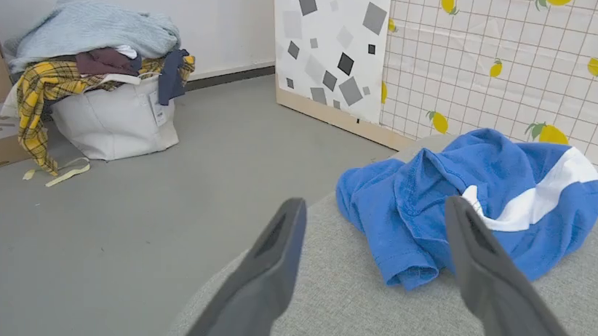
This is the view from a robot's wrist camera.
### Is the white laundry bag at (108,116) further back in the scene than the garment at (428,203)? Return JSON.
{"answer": true}

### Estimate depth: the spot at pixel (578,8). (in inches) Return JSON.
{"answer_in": 28.6}

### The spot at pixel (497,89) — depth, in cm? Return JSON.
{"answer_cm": 91.9}

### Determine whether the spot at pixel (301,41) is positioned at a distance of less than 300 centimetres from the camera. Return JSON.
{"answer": true}

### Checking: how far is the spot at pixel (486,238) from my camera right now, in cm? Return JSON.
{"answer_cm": 8.3}

